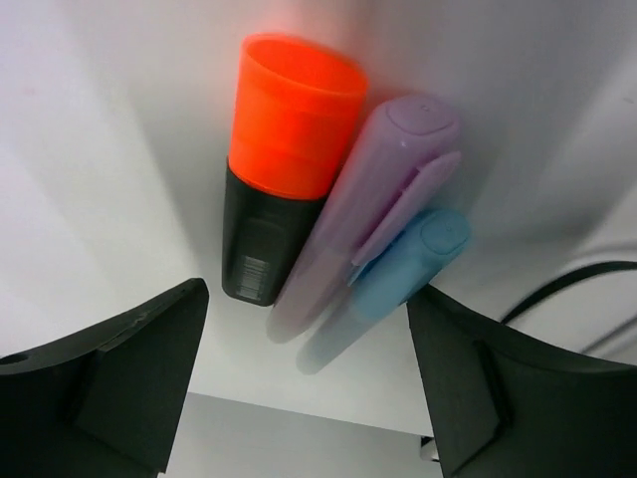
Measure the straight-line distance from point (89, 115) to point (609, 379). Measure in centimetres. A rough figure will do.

12 cm

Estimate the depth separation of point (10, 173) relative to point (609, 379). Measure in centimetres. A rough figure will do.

9 cm

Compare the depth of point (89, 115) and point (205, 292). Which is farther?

Point (205, 292)

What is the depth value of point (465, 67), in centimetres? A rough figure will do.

8 cm

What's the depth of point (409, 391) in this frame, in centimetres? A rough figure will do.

23 cm

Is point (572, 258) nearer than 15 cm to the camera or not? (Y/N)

Y

